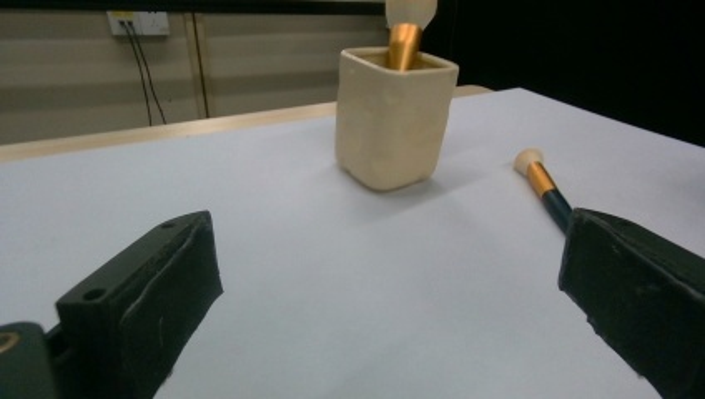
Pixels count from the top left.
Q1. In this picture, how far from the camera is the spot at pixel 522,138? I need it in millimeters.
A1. 471 mm

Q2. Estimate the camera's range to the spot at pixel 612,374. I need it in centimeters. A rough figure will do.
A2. 19 cm

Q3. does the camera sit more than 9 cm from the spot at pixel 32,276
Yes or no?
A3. Yes

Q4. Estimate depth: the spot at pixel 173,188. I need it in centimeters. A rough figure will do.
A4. 31 cm

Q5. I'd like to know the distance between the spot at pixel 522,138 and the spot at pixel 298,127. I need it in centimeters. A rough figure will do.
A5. 29 cm

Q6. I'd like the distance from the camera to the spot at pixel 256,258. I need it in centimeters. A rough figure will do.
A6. 25 cm

